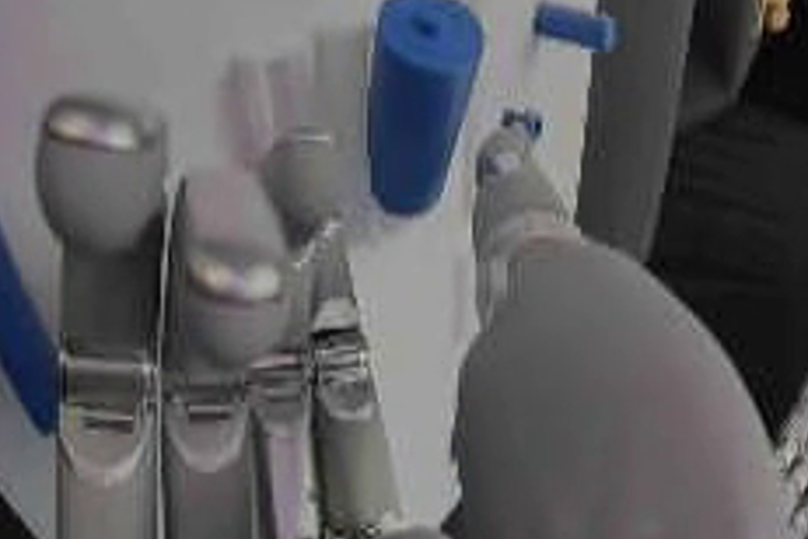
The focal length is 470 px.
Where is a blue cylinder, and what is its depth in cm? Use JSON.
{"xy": [428, 50], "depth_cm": 13.8}
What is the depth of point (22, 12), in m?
0.087
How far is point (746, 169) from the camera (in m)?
2.091
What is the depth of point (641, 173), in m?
0.560
